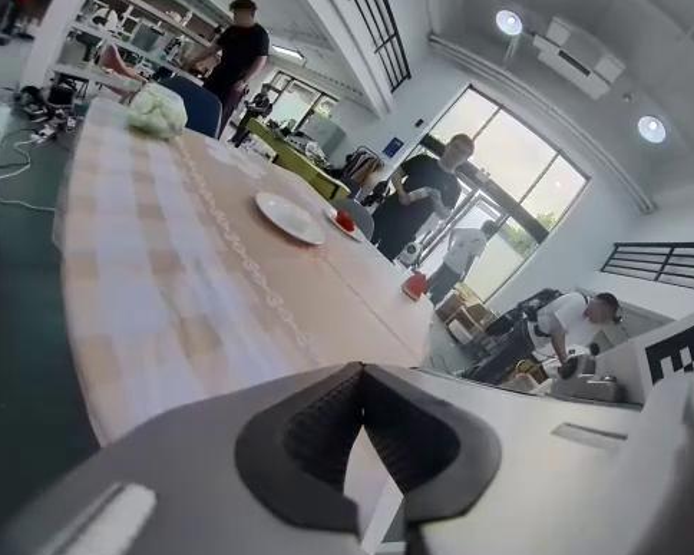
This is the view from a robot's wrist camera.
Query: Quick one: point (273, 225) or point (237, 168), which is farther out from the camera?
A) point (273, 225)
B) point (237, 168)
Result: B)
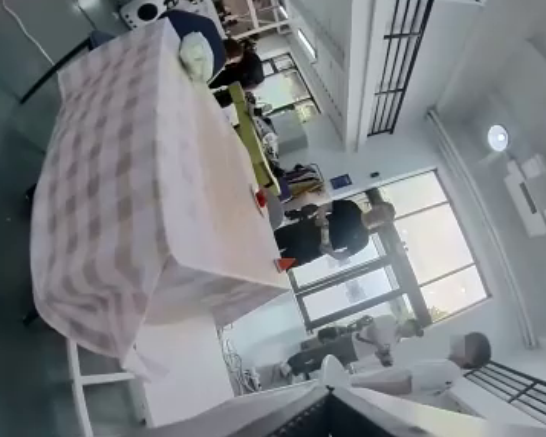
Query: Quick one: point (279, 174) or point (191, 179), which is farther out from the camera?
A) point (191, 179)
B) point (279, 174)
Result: B)
